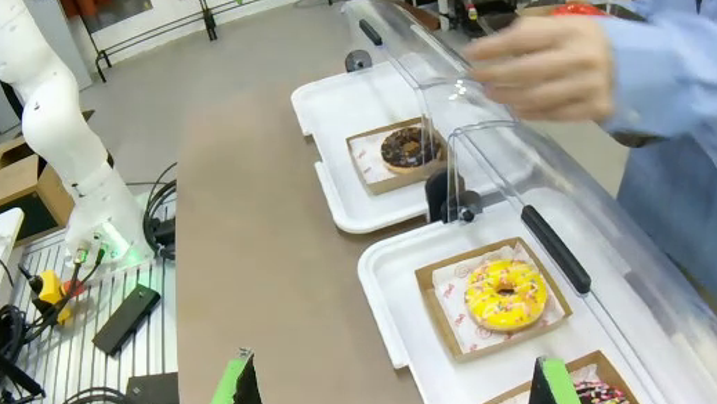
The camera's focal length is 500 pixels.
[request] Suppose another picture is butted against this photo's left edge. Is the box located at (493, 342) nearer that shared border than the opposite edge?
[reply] No.
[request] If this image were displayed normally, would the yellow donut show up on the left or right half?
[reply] Right.
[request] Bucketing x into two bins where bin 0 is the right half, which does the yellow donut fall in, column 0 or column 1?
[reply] Column 0.
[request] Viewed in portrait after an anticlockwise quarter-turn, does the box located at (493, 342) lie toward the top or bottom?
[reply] Top.
